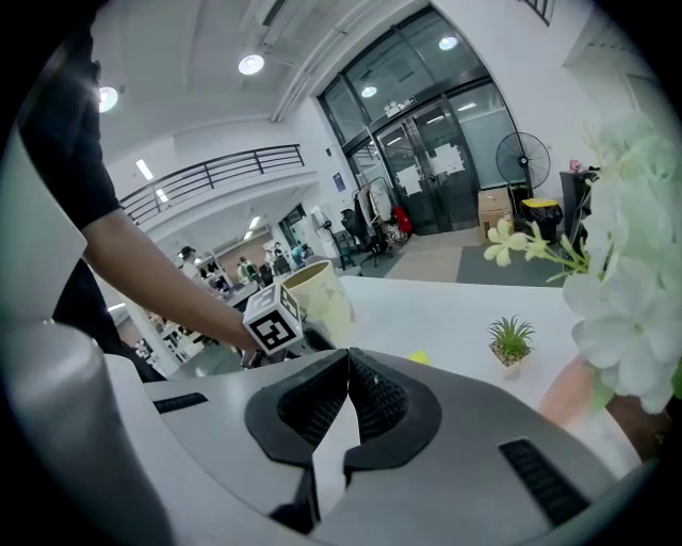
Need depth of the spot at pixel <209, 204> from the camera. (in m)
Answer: 2.58 m
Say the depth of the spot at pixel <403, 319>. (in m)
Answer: 0.40 m
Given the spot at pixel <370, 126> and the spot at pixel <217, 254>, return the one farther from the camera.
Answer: The spot at pixel <217, 254>
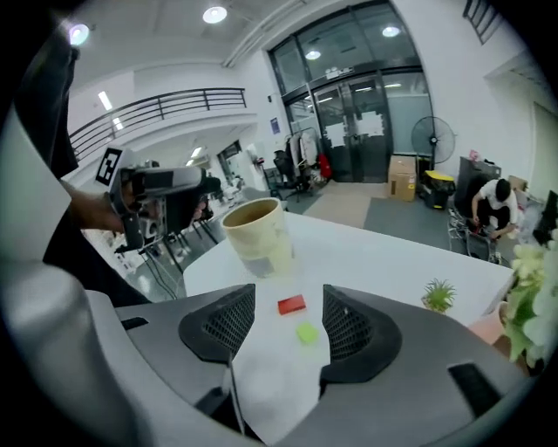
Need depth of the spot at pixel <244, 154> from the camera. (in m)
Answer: 4.33 m
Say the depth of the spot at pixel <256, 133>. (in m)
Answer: 3.90 m
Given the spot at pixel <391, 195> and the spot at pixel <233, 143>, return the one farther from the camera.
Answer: The spot at pixel <233, 143>
